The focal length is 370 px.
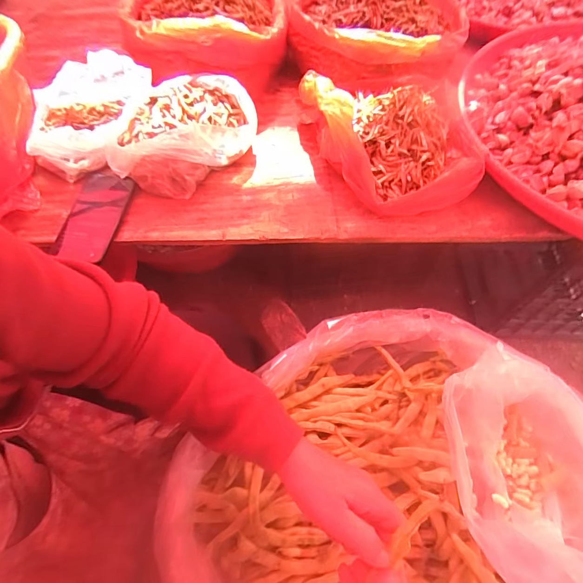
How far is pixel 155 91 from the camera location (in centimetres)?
63.0

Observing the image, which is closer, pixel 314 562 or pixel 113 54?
pixel 314 562

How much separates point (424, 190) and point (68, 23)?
3.182 ft

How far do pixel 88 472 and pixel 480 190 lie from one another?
2.210 feet

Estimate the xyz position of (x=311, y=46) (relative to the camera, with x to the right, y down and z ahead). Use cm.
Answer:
(3.7, -46.0, 69.8)

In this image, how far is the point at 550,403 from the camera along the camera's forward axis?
462 mm

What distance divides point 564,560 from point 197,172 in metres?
0.635

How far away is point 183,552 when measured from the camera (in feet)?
1.294

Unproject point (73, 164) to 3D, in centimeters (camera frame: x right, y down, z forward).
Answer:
(-35.0, -20.5, 59.9)

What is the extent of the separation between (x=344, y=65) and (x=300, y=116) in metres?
0.116

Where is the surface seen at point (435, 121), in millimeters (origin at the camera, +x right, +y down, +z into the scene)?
(228, -269, 588)

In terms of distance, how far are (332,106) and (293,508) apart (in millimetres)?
567

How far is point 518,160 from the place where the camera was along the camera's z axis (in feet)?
1.924

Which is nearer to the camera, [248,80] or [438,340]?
[438,340]

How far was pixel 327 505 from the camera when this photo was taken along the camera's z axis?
307mm

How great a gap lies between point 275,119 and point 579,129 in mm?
491

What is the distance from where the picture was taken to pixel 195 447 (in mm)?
474

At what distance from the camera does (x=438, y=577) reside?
1.469 feet

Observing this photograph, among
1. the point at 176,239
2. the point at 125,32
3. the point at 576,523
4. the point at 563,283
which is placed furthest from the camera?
the point at 125,32

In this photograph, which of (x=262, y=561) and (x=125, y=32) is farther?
(x=125, y=32)

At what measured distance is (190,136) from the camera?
0.582 metres

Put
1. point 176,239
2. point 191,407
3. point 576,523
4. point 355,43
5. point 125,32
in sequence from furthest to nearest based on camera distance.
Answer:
1. point 125,32
2. point 355,43
3. point 176,239
4. point 576,523
5. point 191,407

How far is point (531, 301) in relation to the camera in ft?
2.686
